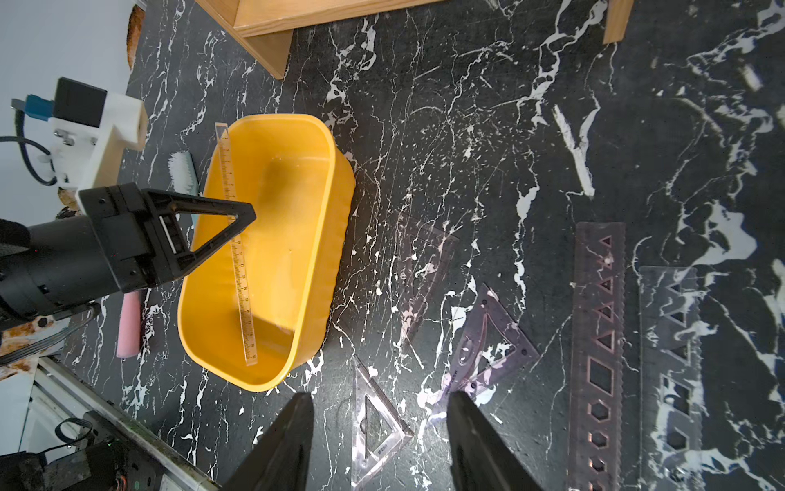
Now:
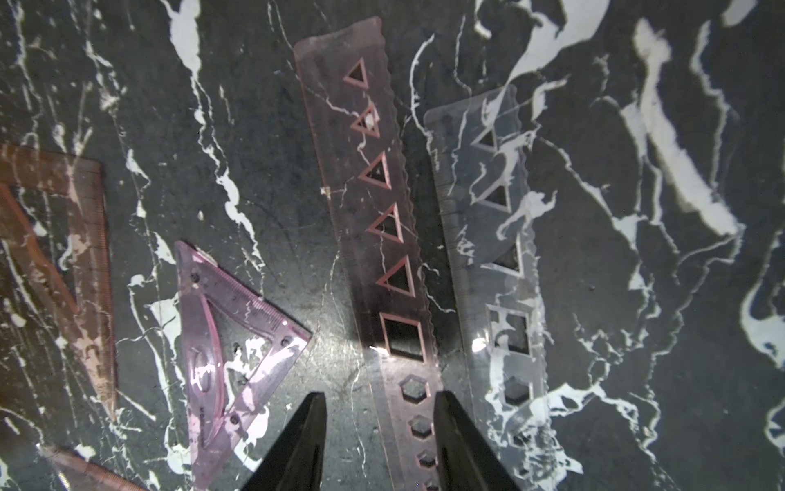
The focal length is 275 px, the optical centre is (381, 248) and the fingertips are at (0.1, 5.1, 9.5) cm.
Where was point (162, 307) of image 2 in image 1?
[458, 310]
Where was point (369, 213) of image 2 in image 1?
[596, 302]
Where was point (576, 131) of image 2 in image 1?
[733, 299]
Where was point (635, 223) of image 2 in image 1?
[774, 359]
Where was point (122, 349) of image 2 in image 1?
[425, 324]
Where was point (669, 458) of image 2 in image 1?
out of view
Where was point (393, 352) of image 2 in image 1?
[591, 381]
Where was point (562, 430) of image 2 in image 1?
[710, 485]
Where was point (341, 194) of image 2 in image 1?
[581, 288]
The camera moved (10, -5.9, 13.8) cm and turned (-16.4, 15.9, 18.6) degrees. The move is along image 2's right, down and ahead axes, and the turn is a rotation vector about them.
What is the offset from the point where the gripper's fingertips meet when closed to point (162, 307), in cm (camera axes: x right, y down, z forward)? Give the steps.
In image 1: (458, 310)
Lens distortion: small
Without the rotation = (458, 310) rotated by (16.4, -15.9, -18.6) degrees = (382, 216)
Disparity in x = 382 - 162 = 220 px
Pixels from centre = 382 - 381 = 1 px
Depth = (focal length × move right - pixels from centre × move ahead) / disparity = (275 × 10 - 1 × 13.8) / 220 = (2750 - 13.8) / 220 = 2736.2 / 220 = 12.4 cm
Right of the camera ≈ -9.8 cm
Down from the camera ≈ 2.5 cm
Offset = (right, down, depth) - fingertips = (-9.8, 2.5, 12.4) - (0.1, 5.1, 9.5) = (-9.9, -2.6, 2.9) cm
Would closing now pinch that exact spot? no
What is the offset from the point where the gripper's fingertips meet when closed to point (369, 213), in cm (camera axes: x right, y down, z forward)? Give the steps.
In image 1: (596, 302)
Lens distortion: small
Without the rotation = (596, 302) rotated by (16.4, -15.9, -18.6) degrees = (489, 171)
Disparity in x = 489 - 369 = 120 px
Pixels from centre = 489 - 381 = 108 px
Depth = (focal length × move right - pixels from centre × move ahead) / disparity = (275 × 10 - 108 × 13.8) / 120 = (2750 - 1490.4) / 120 = 1259.6 / 120 = 10.5 cm
Right of the camera = (x - centre x) × depth / focal length = (369 - 381) × 10.5 / 275 = -0.5 cm
Down from the camera = (y - centre y) × depth / focal length = (213 - 248) × 10.5 / 275 = -1.3 cm
Offset = (right, down, depth) - fingertips = (-0.5, -1.3, 10.5) - (0.1, 5.1, 9.5) = (-0.6, -6.4, 1.0) cm
Would closing now pinch that exact spot? no
